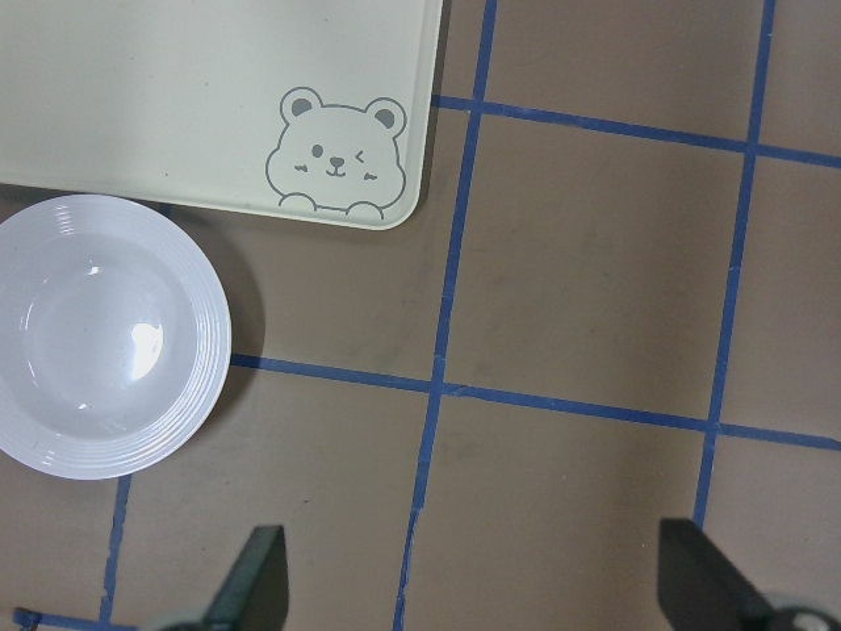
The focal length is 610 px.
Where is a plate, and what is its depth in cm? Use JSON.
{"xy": [99, 337], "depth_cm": 50.3}
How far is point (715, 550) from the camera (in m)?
0.129
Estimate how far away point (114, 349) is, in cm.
50.4
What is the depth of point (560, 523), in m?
0.519
